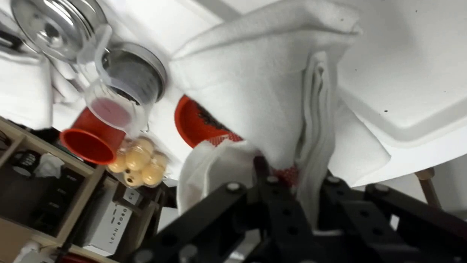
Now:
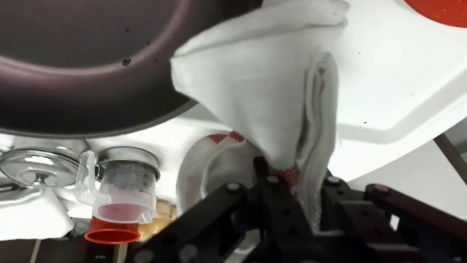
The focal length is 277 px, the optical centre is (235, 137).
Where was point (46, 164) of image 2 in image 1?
[63, 19]
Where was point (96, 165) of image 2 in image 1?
[106, 50]
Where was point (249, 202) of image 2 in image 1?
on the gripper
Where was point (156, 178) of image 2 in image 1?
[159, 96]
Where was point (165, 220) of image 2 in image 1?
[144, 159]
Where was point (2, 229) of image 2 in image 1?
out of view
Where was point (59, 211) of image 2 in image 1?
[46, 95]
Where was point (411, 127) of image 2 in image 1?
[430, 133]
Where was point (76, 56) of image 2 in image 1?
out of view
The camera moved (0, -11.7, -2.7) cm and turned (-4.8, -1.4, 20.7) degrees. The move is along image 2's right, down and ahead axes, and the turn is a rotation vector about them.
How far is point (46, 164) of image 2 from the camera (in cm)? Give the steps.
Match in image 1: (63, 19)
Lens distortion: small
Without the rotation = (63, 19) rotated by (4.8, 1.4, -20.7) degrees = (32, 63)
Parallax in y = 63 − 164 = -101 px
Pixels from centre = 63 − 137 = -74 px
Depth = (focal length × move down − pixels from centre × move ahead) / parallax = (277 × (-11.7) − (-74) × (-2.7)) / (-101) = (-3240.9 − 199.8) / (-101) = -3440.7 / (-101) = 34.1 cm
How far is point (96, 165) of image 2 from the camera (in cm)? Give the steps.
Match in image 1: (106, 50)
Lens distortion: small
Without the rotation = (106, 50) rotated by (4.8, 1.4, -20.7) degrees = (85, 77)
Parallax in y = 77 − 165 = -88 px
Pixels from centre = 77 − 137 = -60 px
Depth = (focal length × move down − pixels from centre × move ahead) / parallax = (277 × (-11.7) − (-60) × (-2.7)) / (-88) = (-3240.9 − 162) / (-88) = -3402.9 / (-88) = 38.7 cm
